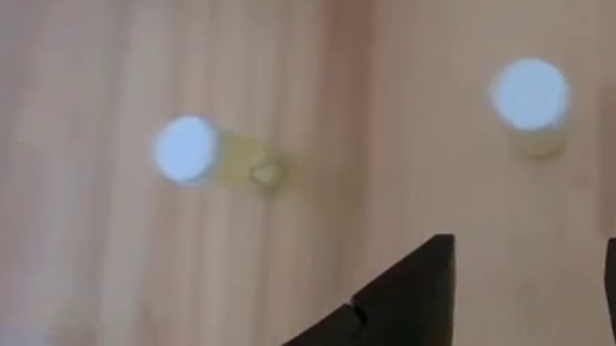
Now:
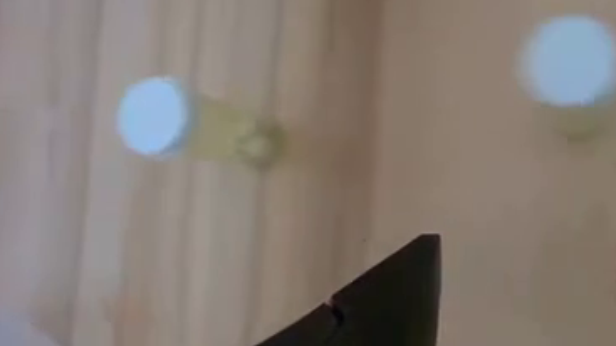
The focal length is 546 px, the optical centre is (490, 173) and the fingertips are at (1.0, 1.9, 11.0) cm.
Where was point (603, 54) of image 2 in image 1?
[558, 87]
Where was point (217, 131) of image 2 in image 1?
[236, 161]
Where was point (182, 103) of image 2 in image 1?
[212, 137]
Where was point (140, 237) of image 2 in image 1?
[159, 259]
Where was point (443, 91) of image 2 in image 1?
[426, 123]
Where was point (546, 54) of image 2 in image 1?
[512, 87]
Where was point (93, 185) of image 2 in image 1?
[116, 213]
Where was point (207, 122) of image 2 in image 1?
[229, 153]
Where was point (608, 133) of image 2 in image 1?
[565, 155]
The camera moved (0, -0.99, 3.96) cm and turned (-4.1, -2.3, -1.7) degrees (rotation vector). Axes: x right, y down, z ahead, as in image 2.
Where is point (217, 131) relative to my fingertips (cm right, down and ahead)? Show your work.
Same point in image 1: (236, 161)
Lens distortion: small
Without the rotation = (236, 161) rotated by (4.1, 2.3, 1.7) degrees = (262, 115)
Disparity in x = 262 - 217 = 45 px
Pixels from centre = 262 - 490 = -228 px
Depth = (focal length * move right - pixels from centre * move ahead) / disparity = (546 * 0 - (-228) * 3.96) / 45 = (0 - (-902.88)) / 45 = 902.88 / 45 = 20.1 cm
Right of the camera ≈ -10.2 cm
Down from the camera ≈ -1.5 cm
From the fingertips = (right, down, depth) - fingertips = (-10.2, -1.5, 20.1) - (1.0, 1.9, 11.0) = (-11.2, -3.4, 9.1) cm
Is that point where the fingertips would close? no
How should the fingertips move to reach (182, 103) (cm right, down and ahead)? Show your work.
Same point in image 1: (212, 137)
Lens distortion: small
Without the rotation = (212, 137) rotated by (4.1, 2.3, 1.7) degrees = (239, 91)
Disparity in x = 239 - 182 = 57 px
Pixels from centre = 239 - 490 = -251 px
Depth = (focal length * move right - pixels from centre * move ahead) / disparity = (546 * 0 - (-251) * 3.96) / 57 = (0 - (-993.96)) / 57 = 993.96 / 57 = 17.4 cm
Right of the camera ≈ -10.0 cm
Down from the camera ≈ -2.3 cm
From the fingertips = (right, down, depth) - fingertips = (-10.0, -2.3, 17.4) - (1.0, 1.9, 11.0) = (-11.0, -4.2, 6.4) cm
Is that point where the fingertips would close? no
